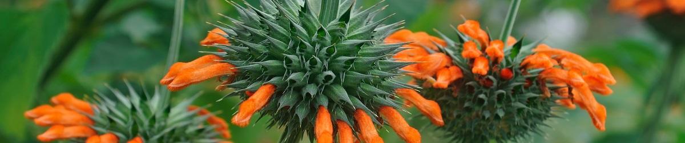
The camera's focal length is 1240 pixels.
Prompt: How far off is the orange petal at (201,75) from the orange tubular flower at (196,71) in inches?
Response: 0.1 inches

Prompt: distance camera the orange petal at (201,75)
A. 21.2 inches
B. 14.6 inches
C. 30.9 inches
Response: B. 14.6 inches

